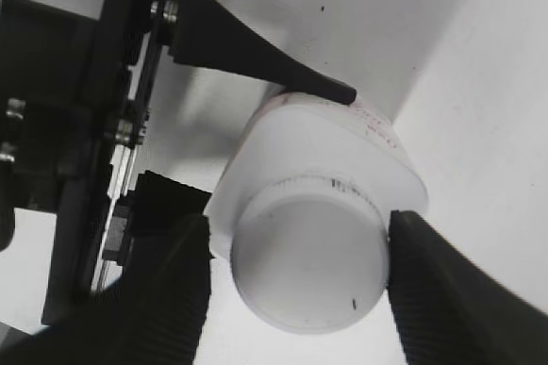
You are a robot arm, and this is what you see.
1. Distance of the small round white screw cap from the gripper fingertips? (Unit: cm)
1 cm.
